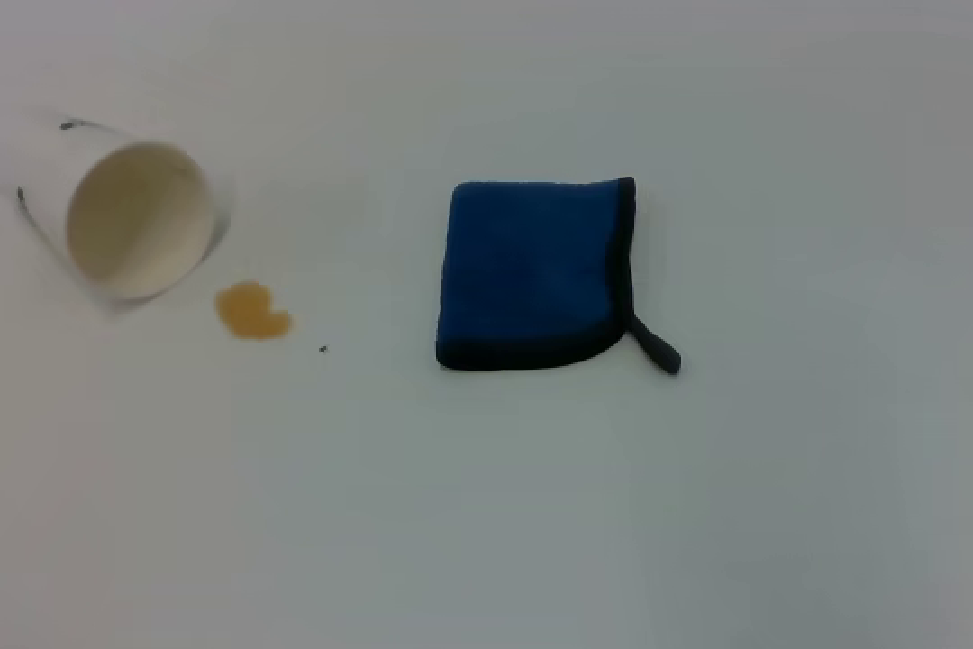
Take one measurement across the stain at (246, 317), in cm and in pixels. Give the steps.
Physical span ≈ 2.8 cm
Endpoints: (232, 330), (270, 297)
Span in pixels = sqrt((270 - 232)^2 + (330 - 297)^2) = 50 px
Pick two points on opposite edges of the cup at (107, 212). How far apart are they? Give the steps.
Physical span ≈ 8.2 cm
Endpoints: (90, 279), (128, 135)
Span in pixels = sqrt((128 - 90)^2 + (279 - 135)^2) = 149 px
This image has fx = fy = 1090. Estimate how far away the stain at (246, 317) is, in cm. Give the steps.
Depth = focal length * physical span / span in pixels = 1090 * 2.8 / 50 = 61.0 cm
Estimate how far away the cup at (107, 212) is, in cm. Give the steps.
Depth = focal length * physical span / span in pixels = 1090 * 8.2 / 149 = 60.0 cm
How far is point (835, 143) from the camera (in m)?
0.656
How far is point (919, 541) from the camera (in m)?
0.517
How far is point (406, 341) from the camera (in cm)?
60.0
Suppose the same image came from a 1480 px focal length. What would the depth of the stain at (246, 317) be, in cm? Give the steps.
Depth = focal length * physical span / span in pixels = 1480 * 2.8 / 50 = 82.9 cm
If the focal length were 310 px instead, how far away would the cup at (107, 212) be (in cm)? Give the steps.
Depth = focal length * physical span / span in pixels = 310 * 8.2 / 149 = 17.1 cm
